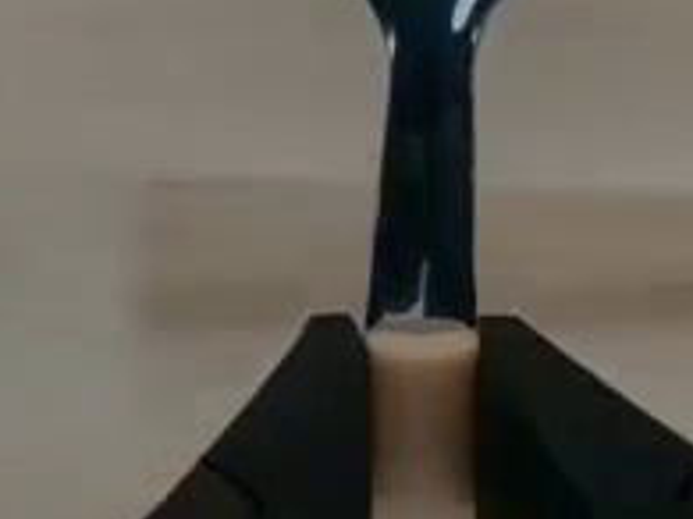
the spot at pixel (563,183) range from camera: 19 cm.
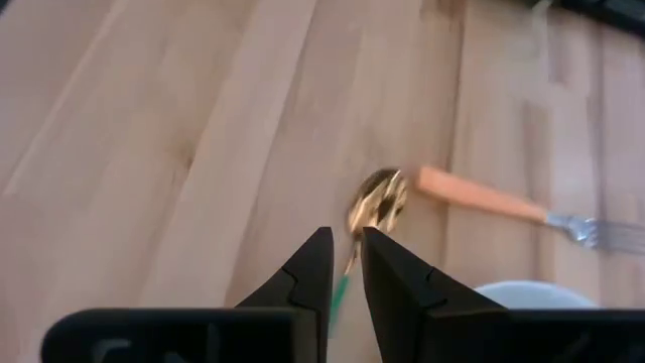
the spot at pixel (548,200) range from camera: 26 cm.
